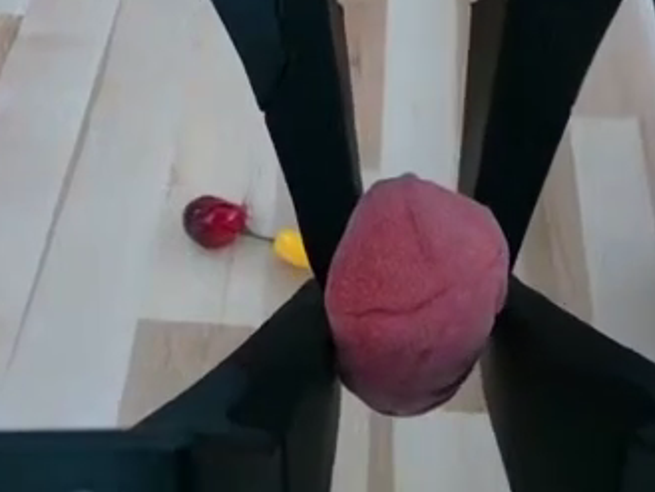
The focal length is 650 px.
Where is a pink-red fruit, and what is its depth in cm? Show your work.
Location: (419, 327)
Opposite edges: (366, 402), (456, 192)
Apparent size = sqrt((456 - 366)^2 + (402 - 192)^2) = 228 px
Real size ≈ 3.3 cm
Depth = focal length * real size / apparent size = 650 * 3.3 / 228 = 9.4 cm
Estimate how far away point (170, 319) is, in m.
0.25
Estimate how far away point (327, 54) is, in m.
0.09
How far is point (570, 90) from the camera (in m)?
0.09
